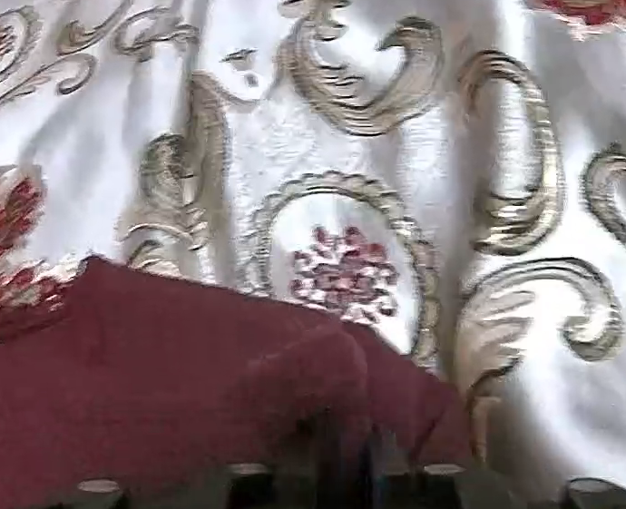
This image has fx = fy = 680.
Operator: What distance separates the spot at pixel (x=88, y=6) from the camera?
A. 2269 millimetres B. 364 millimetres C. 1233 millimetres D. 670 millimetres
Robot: B
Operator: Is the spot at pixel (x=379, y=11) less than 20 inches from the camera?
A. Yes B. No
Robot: A
